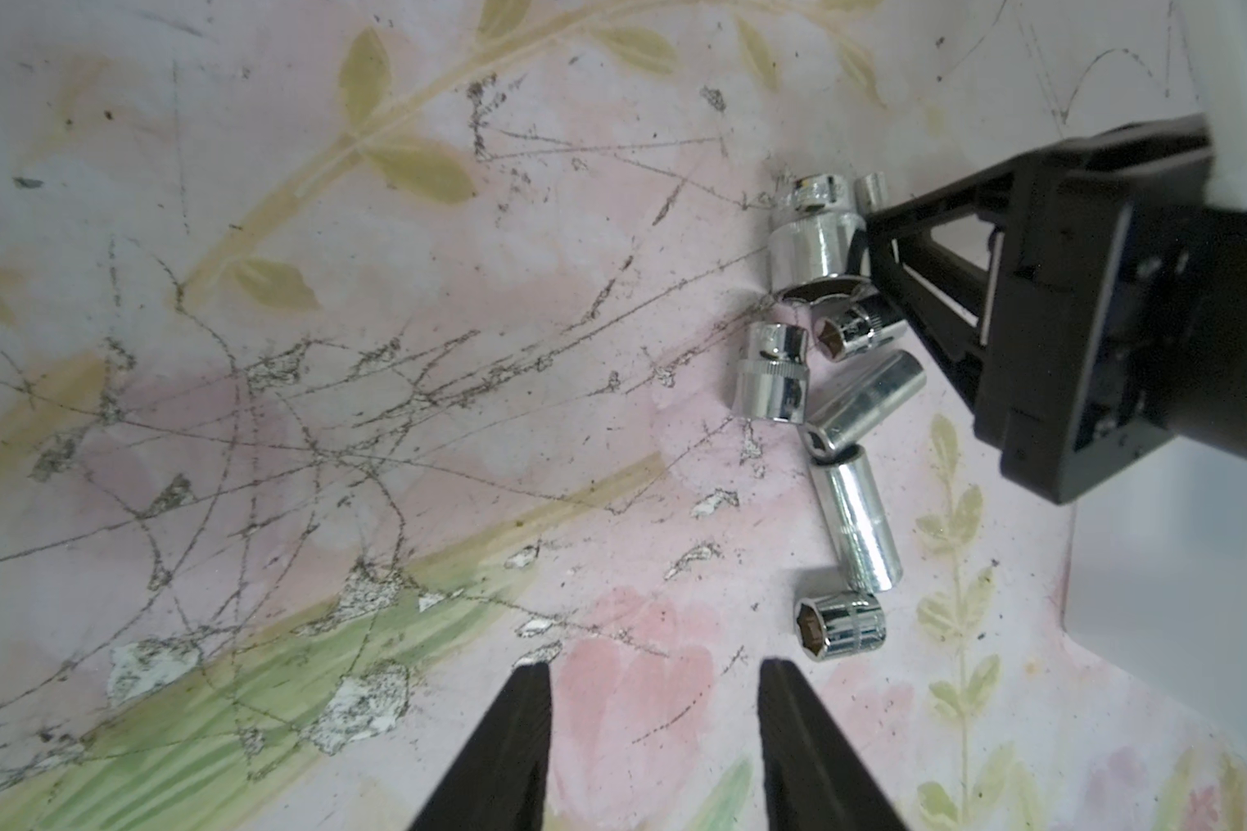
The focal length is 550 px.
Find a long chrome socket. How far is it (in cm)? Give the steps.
Position in the image: (842, 479)
Endpoints: (836, 458), (879, 592)
Size in pixels = √((879 - 836)² + (592 - 458)²) = 141 px
Physical size ≈ 4.8 cm
Depth = focal length · physical size / size in pixels = 550 · 4.8 / 141 = 18.7 cm
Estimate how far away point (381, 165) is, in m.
0.16
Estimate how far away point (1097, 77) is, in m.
0.25
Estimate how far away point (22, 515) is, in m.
0.13
